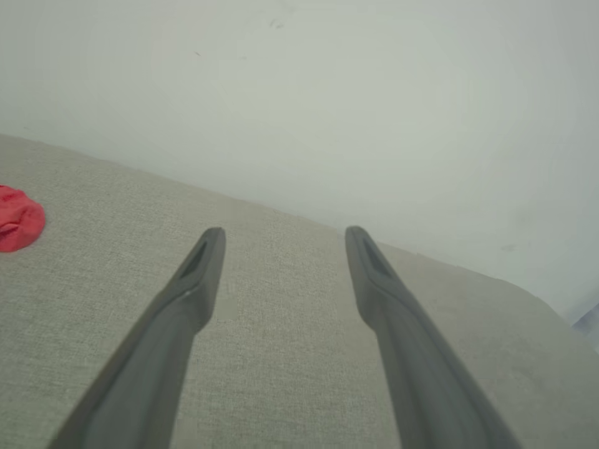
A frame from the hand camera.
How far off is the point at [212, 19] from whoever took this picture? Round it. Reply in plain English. Close to 47cm.
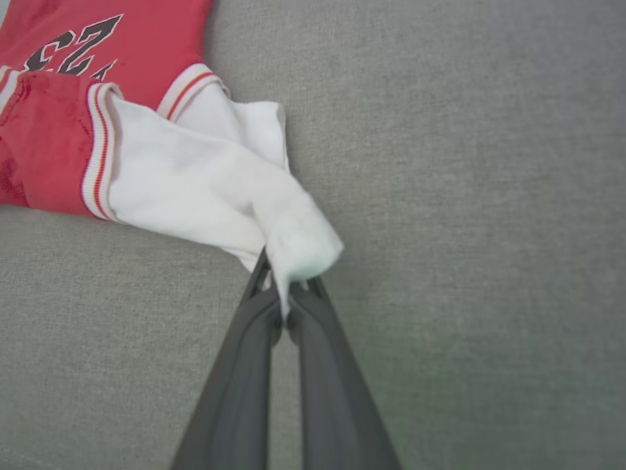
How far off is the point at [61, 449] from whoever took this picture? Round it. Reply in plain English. Close to 13cm.
